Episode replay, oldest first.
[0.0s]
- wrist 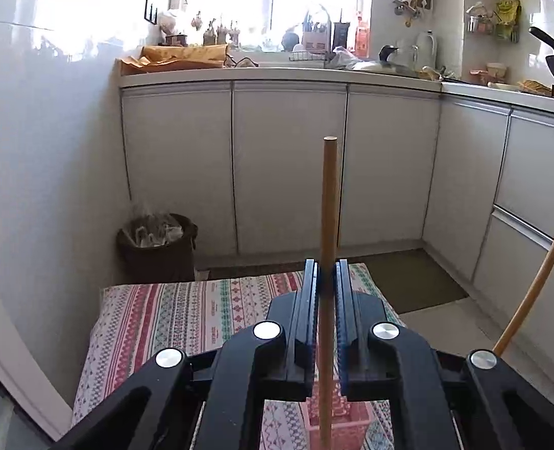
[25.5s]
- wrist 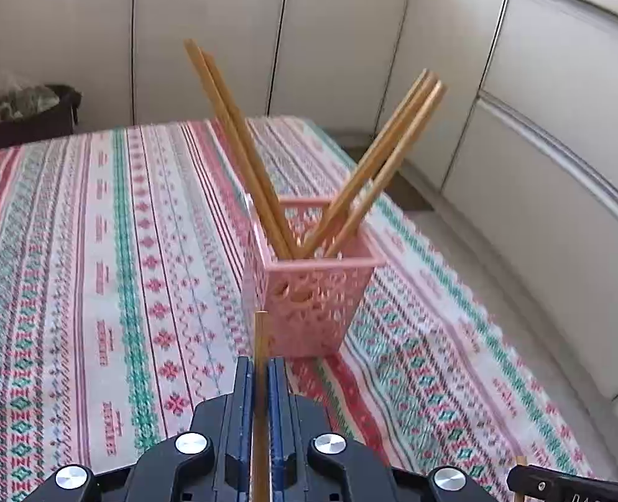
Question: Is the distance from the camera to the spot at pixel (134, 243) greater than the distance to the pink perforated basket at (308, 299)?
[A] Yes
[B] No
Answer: [A]

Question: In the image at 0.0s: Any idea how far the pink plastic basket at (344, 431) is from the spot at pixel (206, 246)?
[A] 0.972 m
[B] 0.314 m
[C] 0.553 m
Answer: [A]

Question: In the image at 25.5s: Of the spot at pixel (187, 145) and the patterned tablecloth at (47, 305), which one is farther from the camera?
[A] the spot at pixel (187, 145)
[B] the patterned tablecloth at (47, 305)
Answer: [A]

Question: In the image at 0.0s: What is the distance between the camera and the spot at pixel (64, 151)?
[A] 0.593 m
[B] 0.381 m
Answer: [A]

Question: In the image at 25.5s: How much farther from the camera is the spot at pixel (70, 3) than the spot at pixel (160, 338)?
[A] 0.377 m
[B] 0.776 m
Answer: [A]

